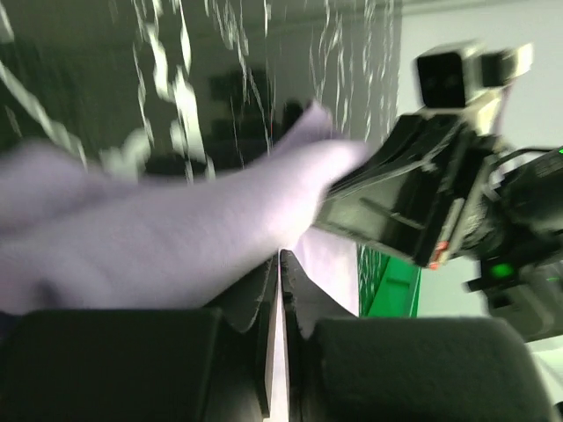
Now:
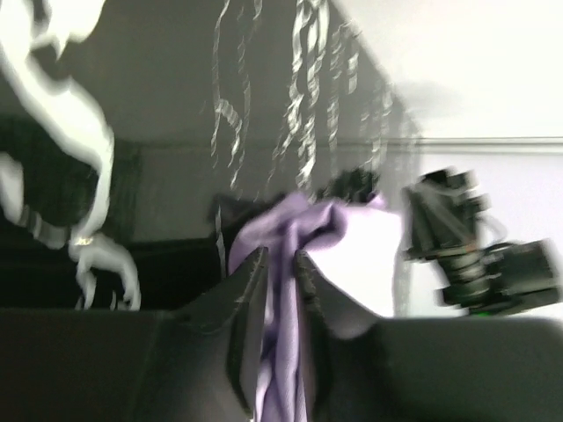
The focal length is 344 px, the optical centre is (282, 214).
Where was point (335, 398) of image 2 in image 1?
on the gripper
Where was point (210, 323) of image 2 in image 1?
on the gripper
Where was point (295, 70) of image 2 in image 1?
out of view
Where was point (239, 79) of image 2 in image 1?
out of view
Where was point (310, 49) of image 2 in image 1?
out of view
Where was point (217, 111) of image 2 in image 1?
out of view
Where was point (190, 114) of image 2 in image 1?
out of view
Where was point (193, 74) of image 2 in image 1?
out of view
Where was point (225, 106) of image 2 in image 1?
out of view
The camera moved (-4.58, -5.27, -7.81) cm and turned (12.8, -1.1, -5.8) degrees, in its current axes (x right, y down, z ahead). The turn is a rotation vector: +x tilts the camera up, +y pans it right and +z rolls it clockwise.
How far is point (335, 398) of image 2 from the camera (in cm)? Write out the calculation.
Match in image 1: it moves with the camera, so can't triangulate
Depth ~ 4.5 cm
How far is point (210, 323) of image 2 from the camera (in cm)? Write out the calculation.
Match in image 1: it moves with the camera, so can't triangulate
Depth ~ 7.1 cm
